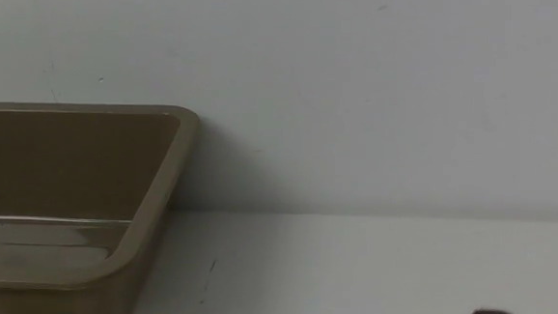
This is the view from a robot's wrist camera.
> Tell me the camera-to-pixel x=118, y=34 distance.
65.8 cm
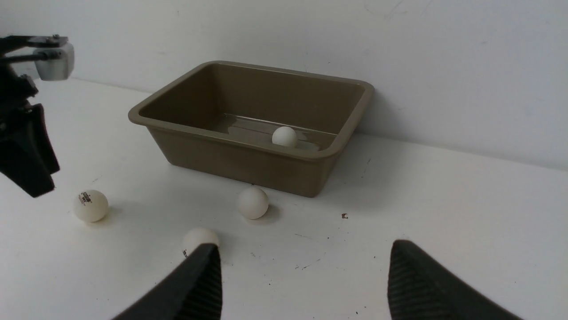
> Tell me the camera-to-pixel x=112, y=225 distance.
51.8 cm
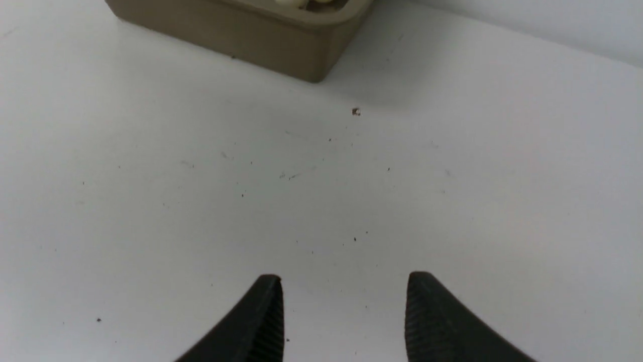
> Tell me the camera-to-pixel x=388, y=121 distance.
42.2 cm
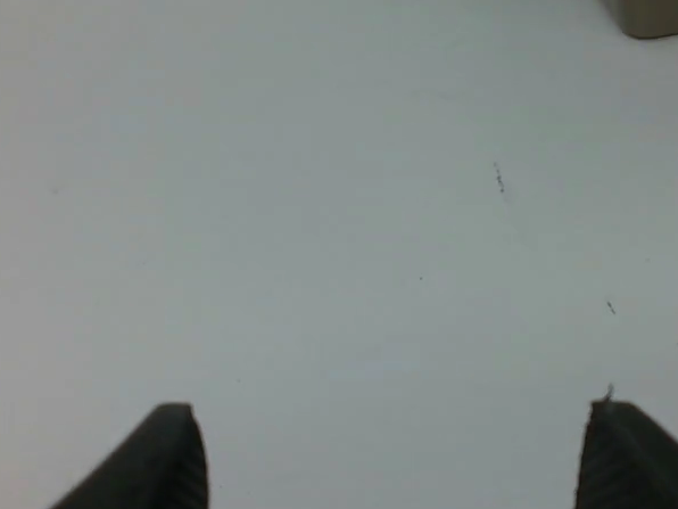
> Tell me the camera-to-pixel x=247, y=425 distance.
30.4 cm
